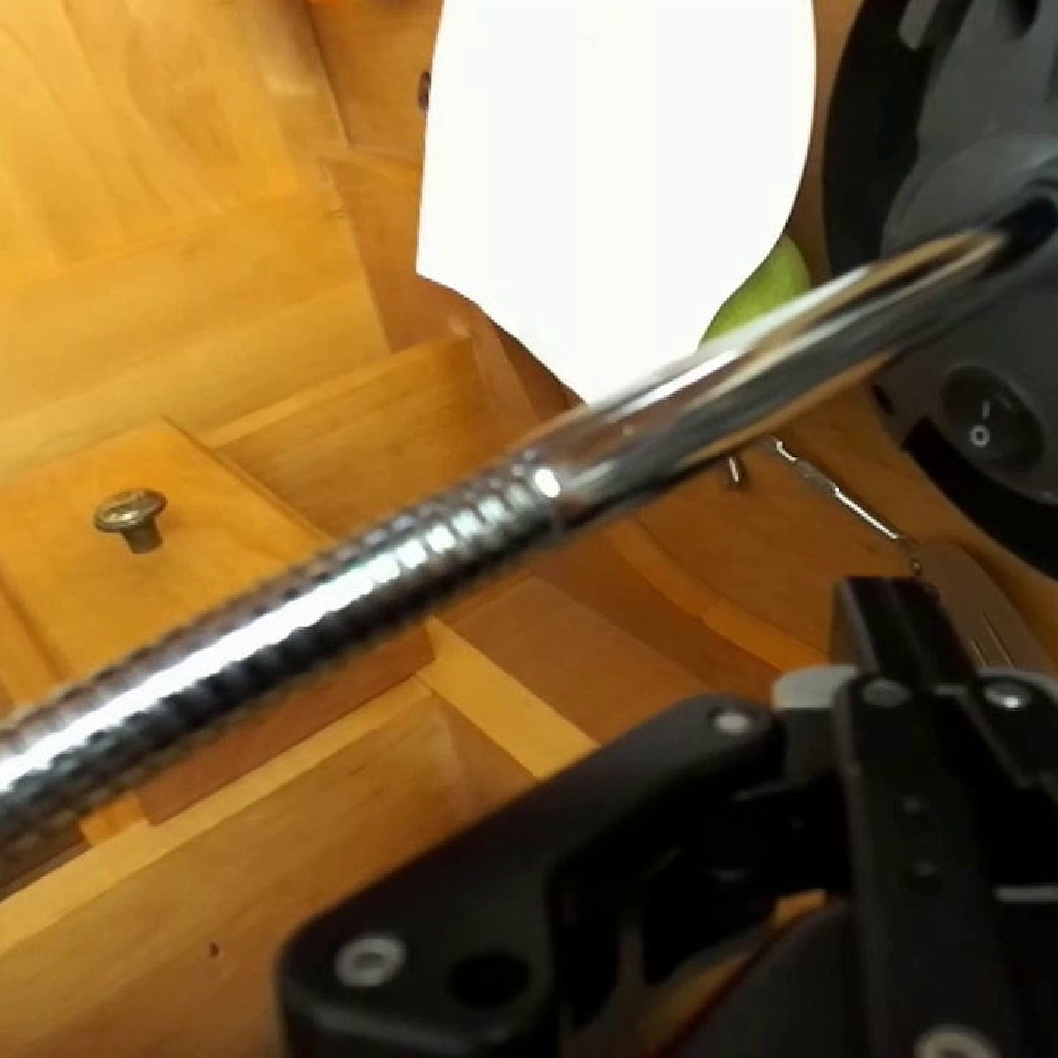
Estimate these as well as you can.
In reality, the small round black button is 22 mm wide.
